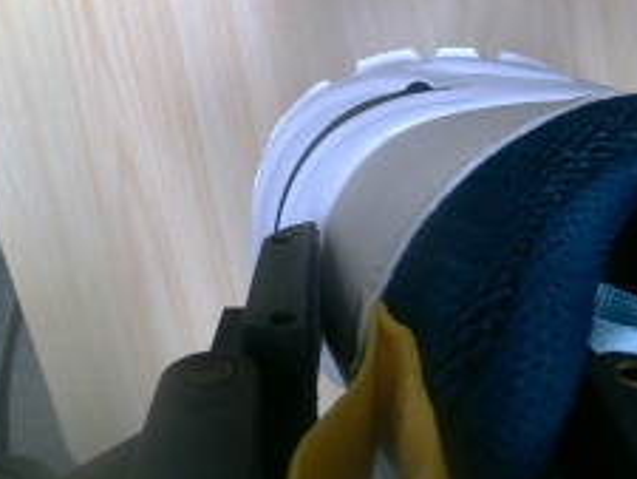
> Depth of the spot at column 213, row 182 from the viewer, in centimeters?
30.8 centimeters.
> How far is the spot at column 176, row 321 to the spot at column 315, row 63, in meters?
Estimated: 0.150 meters.
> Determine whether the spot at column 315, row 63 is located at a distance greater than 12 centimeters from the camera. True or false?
true
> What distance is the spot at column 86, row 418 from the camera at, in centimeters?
I'd say 33.3 centimeters.
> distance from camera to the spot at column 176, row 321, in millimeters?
Maybe 325 millimeters.
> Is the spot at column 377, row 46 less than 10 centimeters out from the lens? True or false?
false
